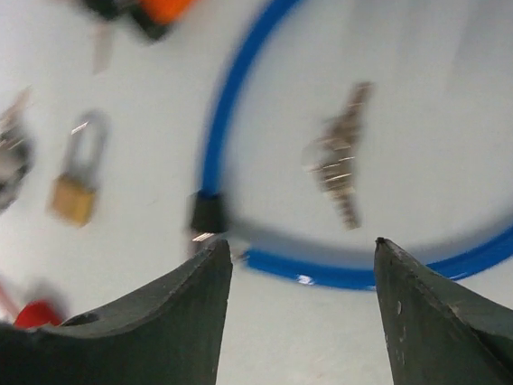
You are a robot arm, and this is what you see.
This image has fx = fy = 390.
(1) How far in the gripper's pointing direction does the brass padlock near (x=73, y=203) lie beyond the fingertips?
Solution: 8.6 centimetres
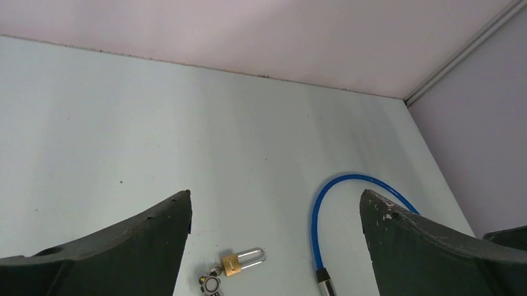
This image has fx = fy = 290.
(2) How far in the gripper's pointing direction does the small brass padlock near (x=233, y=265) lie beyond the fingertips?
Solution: 8.8 centimetres
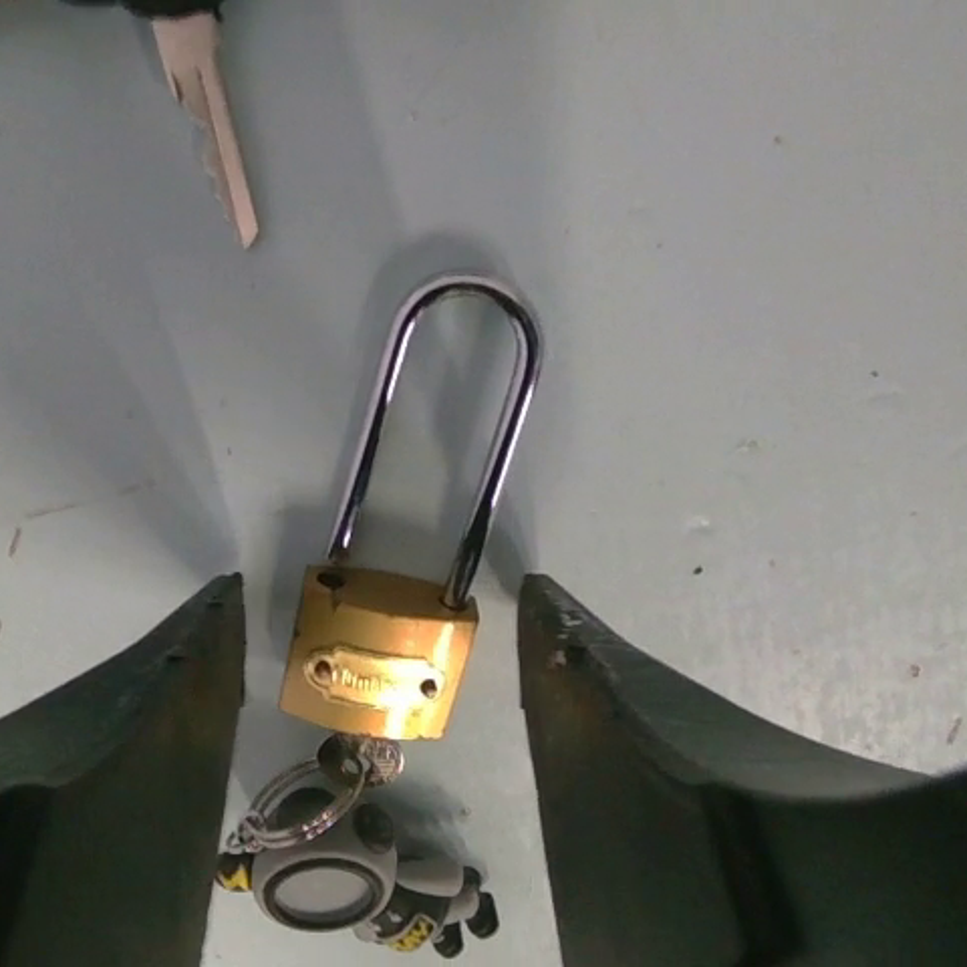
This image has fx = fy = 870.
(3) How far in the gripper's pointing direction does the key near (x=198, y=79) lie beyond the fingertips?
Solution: 3.6 centimetres
